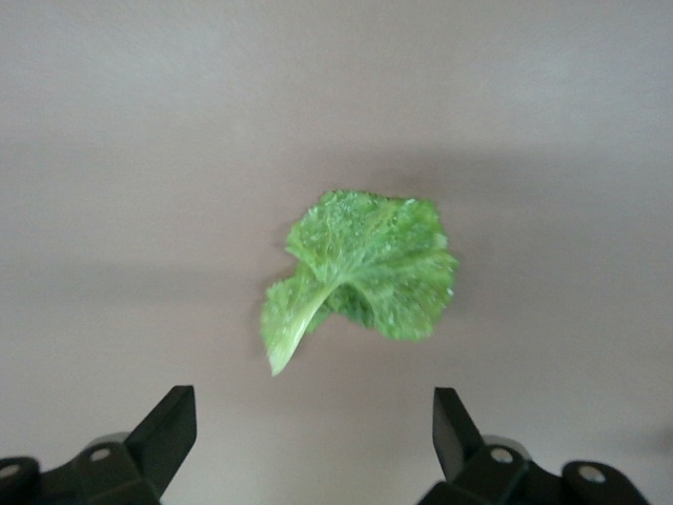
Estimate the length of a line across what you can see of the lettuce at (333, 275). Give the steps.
Real size ≈ 14.3 cm
Edges: (267, 292), (446, 247)
Size in the image = √((446 - 267)² + (292 - 247)²) = 185 px
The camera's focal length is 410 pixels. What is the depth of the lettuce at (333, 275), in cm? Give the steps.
Distance from the camera = focal length × real size / size in the image = 410 × 14.3 / 185 = 31.7 cm
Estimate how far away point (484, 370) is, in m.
0.361
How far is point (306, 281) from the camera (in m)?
0.316
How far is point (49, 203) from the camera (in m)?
0.300
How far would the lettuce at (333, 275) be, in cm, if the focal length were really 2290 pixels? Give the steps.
Distance from the camera = focal length × real size / size in the image = 2290 × 14.3 / 185 = 177.0 cm
